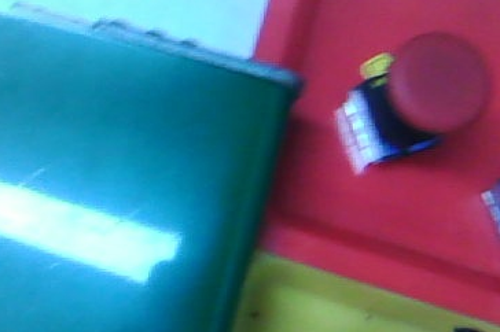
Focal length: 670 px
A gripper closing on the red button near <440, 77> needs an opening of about 3.6cm.
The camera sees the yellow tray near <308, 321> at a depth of 31.4cm.
